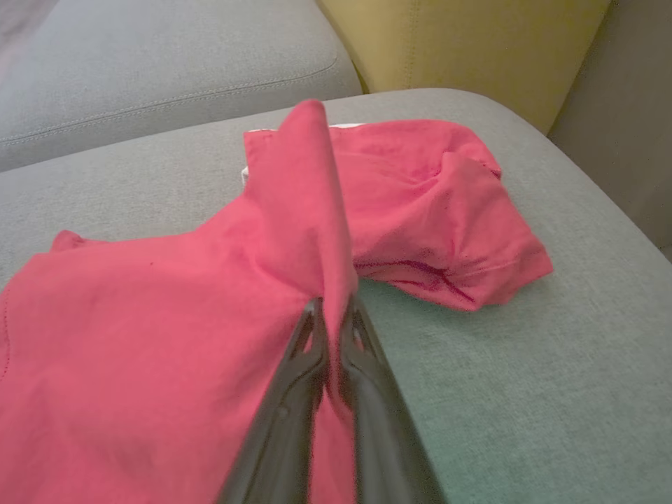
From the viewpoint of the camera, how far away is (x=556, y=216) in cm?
25.4

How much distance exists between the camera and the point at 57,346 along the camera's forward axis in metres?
0.16

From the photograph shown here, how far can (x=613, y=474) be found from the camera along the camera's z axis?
0.477ft

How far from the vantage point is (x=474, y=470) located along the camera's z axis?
149 millimetres

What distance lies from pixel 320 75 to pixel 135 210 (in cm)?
34.3

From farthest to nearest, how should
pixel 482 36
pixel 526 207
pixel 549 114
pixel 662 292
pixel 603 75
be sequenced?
pixel 549 114 > pixel 603 75 > pixel 482 36 > pixel 526 207 > pixel 662 292

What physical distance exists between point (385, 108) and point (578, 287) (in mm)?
239

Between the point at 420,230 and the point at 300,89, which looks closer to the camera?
the point at 420,230

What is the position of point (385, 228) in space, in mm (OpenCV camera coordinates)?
(24, -11, 171)

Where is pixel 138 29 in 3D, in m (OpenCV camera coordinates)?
(-0.296, -0.335, 0.526)

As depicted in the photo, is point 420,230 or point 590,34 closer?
point 420,230

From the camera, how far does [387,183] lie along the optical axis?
20.5cm

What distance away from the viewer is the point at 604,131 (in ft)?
1.77

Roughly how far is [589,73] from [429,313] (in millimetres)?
547

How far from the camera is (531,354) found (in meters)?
0.18

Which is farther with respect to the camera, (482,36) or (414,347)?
(482,36)

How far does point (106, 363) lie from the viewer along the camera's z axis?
0.506ft

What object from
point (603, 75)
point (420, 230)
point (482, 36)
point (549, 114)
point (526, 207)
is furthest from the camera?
point (549, 114)

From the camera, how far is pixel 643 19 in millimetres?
440

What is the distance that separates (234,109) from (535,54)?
41.3 cm

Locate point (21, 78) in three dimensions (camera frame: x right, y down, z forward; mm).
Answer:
(-451, -251, 485)

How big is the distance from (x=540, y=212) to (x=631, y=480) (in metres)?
0.17

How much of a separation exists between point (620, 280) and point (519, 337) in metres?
0.09
